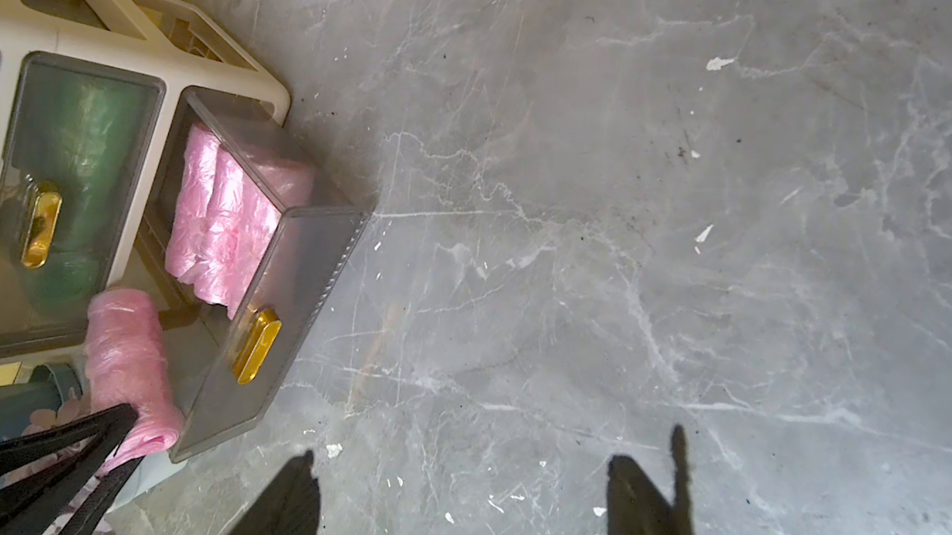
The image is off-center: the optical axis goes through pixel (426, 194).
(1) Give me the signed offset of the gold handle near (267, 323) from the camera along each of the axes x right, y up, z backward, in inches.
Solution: (-4.2, -2.7, -11.5)
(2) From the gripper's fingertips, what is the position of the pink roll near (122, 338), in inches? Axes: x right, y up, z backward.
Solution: (-7.1, -0.9, -7.2)
